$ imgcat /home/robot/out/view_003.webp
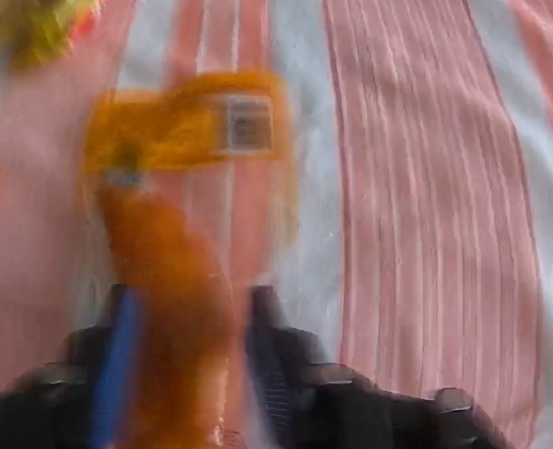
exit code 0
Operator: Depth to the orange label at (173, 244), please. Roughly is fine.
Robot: 142 mm.
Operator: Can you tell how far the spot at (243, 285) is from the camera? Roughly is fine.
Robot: 165 mm.
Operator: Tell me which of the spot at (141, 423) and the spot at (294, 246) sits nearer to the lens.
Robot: The spot at (141, 423).
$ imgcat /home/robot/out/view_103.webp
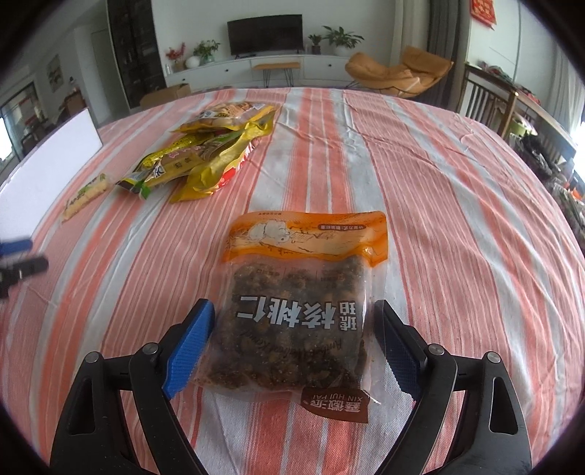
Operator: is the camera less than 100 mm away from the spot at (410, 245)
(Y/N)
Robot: N.
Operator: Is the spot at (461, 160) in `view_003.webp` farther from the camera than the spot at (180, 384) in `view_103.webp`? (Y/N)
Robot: Y.
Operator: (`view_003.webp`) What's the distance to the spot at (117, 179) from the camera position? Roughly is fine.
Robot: 181 mm.
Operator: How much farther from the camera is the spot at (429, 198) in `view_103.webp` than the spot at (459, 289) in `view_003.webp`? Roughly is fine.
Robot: 25 mm.
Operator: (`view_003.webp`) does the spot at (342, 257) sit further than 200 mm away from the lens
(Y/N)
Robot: N.
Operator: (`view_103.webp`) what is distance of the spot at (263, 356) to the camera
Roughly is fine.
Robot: 89 mm.
